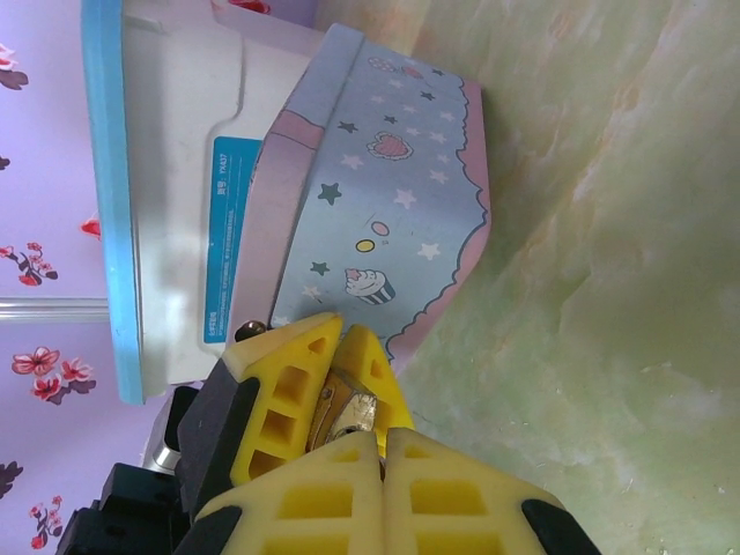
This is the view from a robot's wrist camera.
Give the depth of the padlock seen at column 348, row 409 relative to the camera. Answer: Approximately 12.1 cm
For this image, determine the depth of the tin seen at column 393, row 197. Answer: Approximately 14.1 cm
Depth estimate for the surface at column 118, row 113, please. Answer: Approximately 24.1 cm
